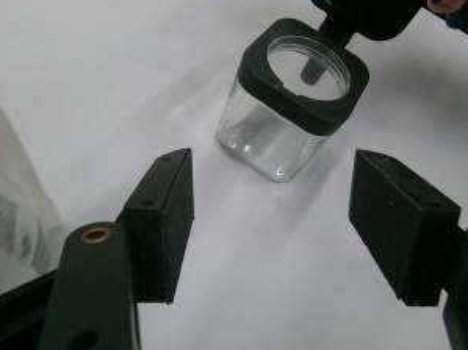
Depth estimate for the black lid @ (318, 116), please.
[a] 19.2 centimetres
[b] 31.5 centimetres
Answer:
[a] 19.2 centimetres
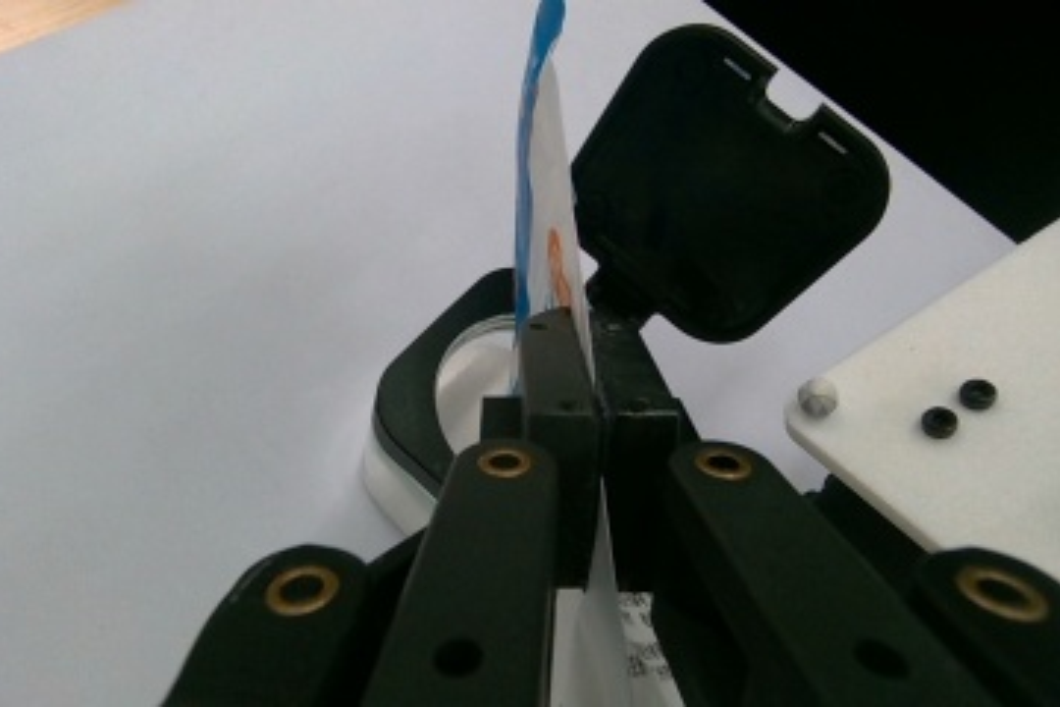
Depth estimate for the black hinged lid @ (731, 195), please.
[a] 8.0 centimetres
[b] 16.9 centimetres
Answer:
[b] 16.9 centimetres
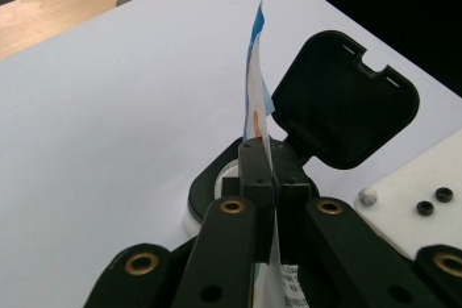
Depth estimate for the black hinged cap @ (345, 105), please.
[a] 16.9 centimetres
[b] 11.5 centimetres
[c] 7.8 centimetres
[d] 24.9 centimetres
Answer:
[a] 16.9 centimetres
